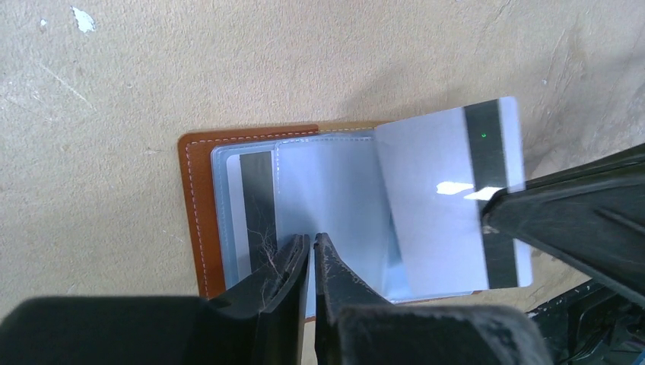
How long is a straight line from the fingertips to the credit card seen at (433,204)?
1) 0.42m
2) 0.06m
3) 0.11m
4) 0.22m

2

